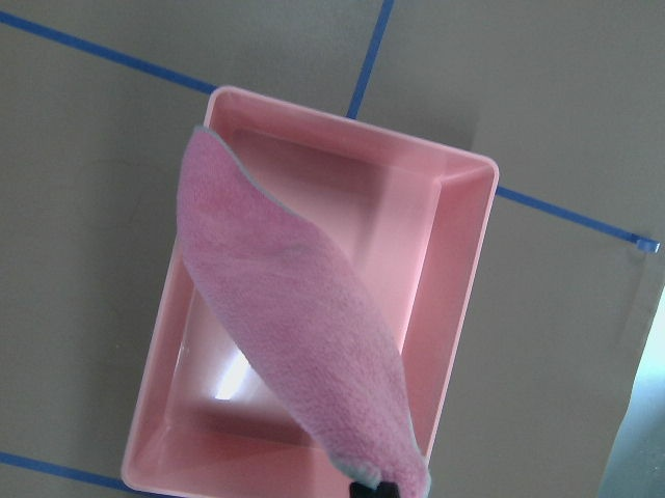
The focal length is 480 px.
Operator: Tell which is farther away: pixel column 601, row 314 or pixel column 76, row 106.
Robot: pixel column 601, row 314
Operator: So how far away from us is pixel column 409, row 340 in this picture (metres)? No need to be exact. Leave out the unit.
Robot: 0.49
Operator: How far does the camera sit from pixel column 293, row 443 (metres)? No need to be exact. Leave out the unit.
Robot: 0.49
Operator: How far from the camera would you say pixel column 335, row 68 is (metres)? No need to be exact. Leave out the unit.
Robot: 0.48
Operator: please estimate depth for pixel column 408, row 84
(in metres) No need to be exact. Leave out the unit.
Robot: 0.49
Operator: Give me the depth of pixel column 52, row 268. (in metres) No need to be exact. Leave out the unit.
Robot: 0.46
